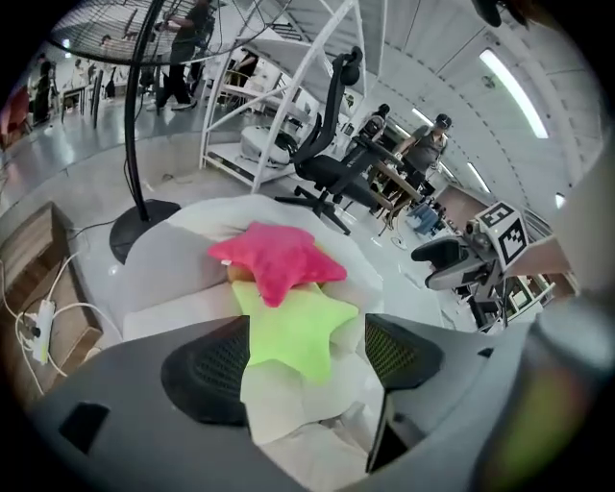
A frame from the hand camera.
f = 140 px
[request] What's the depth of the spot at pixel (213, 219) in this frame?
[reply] 46.2 centimeters.
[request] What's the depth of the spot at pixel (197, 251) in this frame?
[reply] 37.2 centimeters.
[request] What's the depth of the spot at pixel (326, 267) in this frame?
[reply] 37.1 centimeters.
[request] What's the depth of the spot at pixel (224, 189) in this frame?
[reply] 92.2 centimeters.
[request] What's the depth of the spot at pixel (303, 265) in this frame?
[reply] 34.6 centimeters.
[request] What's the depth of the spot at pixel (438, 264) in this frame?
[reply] 24.1 centimeters.
